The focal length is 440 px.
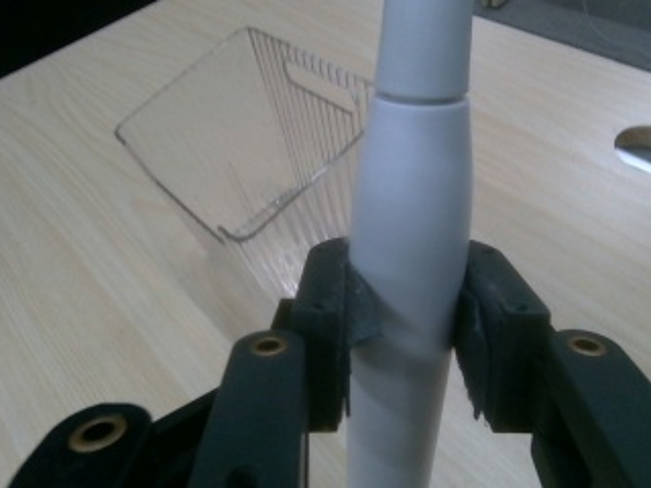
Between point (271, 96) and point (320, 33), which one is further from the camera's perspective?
point (320, 33)

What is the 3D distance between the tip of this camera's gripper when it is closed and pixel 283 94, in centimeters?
16.8

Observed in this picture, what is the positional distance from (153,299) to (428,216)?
0.248 meters

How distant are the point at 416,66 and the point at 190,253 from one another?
0.850 ft

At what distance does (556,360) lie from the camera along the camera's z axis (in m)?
0.064

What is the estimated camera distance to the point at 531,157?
0.999 ft

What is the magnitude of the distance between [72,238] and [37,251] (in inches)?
0.97

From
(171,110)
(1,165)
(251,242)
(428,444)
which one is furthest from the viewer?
(1,165)

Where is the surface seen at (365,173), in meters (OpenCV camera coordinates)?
(0.008, -0.013, 0.083)

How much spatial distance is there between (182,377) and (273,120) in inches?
6.21

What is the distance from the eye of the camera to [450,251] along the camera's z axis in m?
0.083

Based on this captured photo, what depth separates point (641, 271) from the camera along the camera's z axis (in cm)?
24.1

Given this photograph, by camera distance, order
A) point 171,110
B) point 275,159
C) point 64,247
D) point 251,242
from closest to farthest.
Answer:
point 251,242 → point 171,110 → point 275,159 → point 64,247

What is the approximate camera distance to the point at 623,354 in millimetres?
63

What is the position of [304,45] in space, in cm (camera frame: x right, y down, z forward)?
(-2.0, -19.8, 44.2)

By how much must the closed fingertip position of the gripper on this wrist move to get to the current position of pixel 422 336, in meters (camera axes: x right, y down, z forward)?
(0.002, 0.012, -0.022)

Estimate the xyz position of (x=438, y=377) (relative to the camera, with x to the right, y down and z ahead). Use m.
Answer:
(0.025, 0.030, 0.096)

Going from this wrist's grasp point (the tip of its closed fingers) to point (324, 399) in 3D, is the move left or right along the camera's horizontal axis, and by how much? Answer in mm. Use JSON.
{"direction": "left", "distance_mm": 18}

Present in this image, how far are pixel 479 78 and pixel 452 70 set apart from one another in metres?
0.334

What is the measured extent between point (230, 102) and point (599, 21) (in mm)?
1681

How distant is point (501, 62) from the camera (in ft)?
1.229

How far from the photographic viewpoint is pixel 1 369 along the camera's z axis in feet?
0.914

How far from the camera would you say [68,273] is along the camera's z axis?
31.4cm

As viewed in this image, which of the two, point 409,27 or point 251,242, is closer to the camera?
point 409,27

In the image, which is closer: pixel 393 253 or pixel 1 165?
pixel 393 253

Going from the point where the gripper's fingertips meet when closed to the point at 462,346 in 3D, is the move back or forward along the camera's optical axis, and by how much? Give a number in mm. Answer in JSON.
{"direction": "back", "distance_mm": 23}

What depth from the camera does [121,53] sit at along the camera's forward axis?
48.8cm
